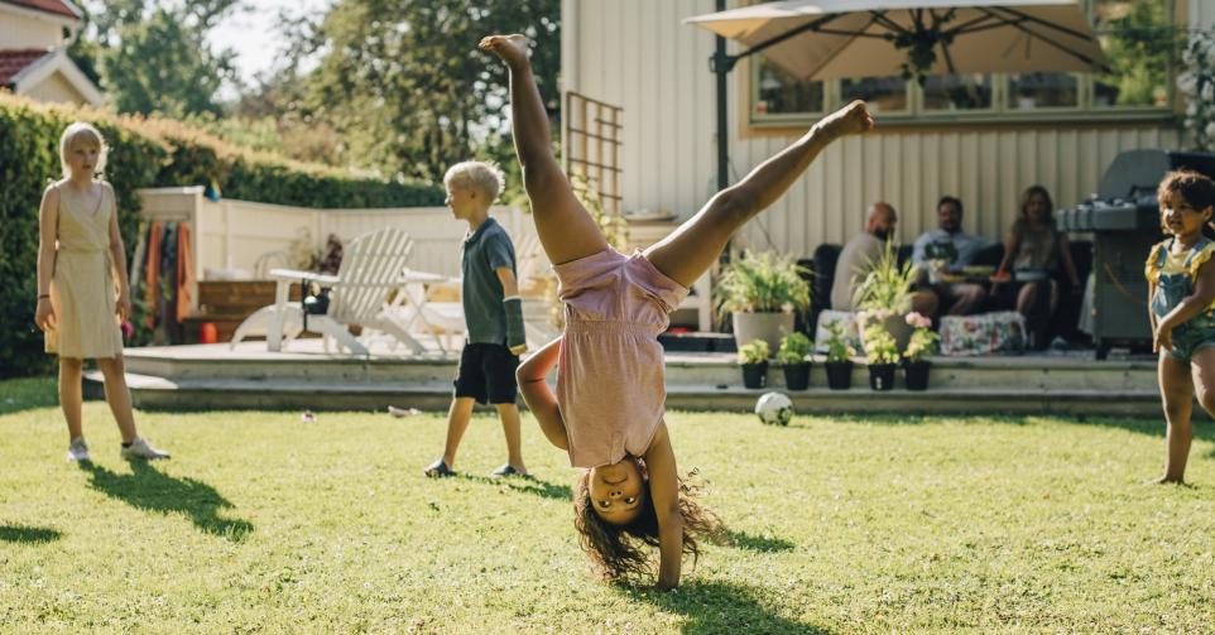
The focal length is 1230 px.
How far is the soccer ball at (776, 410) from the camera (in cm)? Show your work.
Opposite edges: (754, 408), (793, 408)
True size ≈ 22.8 cm
Size in pixels = 793 - 754 = 39 px
Distance from the camera = focal length × true size / size in pixels = 1230 × 22.8 / 39 = 719.1 cm
